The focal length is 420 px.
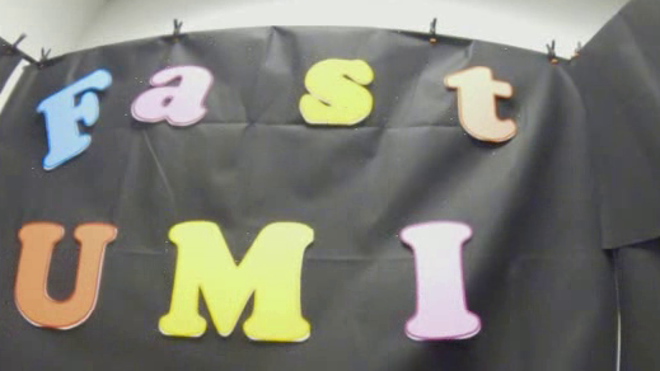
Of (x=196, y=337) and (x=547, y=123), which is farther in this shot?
(x=547, y=123)

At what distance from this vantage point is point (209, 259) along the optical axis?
905 mm

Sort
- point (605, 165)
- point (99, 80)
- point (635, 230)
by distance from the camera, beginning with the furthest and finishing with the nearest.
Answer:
1. point (99, 80)
2. point (605, 165)
3. point (635, 230)

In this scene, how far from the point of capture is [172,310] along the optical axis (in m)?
0.85

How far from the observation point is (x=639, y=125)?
80.4 centimetres

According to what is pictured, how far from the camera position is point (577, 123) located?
1.06 meters

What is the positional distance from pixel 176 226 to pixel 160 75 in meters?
0.56

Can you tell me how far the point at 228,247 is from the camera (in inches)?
36.30

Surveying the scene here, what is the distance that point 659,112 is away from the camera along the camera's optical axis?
2.377 feet

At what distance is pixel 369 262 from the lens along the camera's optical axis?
90.0 centimetres

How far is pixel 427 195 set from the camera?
97.5cm

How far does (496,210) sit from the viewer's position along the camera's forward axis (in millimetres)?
926

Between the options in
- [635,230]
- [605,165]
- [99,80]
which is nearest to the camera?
[635,230]

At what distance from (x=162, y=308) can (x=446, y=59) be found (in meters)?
1.11

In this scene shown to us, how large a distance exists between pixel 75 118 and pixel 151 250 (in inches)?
24.09

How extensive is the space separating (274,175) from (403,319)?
1.627 feet

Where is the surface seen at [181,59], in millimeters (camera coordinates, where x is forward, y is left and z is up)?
(1180, 463, 477)

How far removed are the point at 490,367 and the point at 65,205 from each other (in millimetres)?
1198

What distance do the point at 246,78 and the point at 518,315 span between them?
1.02 metres

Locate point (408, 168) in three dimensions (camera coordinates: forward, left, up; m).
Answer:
(0.995, -0.190, 0.052)

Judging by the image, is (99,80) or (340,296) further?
(99,80)

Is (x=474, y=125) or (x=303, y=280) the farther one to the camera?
(x=474, y=125)

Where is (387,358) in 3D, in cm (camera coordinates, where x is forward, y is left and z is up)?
(78.8, -11.9, -41.4)
